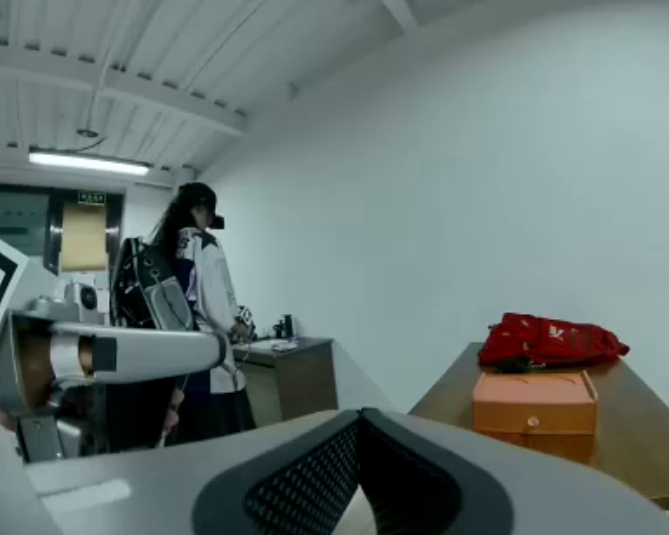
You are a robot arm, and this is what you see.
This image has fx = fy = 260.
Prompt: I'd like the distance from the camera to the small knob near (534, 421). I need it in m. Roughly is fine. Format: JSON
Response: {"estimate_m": 0.4}

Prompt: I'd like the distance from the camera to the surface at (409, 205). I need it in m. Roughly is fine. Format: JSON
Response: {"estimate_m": 1.4}

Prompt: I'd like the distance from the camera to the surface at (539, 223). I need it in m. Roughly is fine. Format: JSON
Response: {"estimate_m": 1.0}

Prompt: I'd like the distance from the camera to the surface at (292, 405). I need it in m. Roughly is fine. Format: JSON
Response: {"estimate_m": 1.4}

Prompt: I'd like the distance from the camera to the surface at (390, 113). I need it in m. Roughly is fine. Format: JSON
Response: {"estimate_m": 1.5}

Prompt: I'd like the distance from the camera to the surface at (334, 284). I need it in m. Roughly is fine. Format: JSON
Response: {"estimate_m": 1.8}

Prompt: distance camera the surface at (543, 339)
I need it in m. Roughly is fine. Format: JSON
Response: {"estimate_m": 0.7}

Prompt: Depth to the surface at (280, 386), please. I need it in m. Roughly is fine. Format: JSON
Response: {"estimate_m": 1.4}

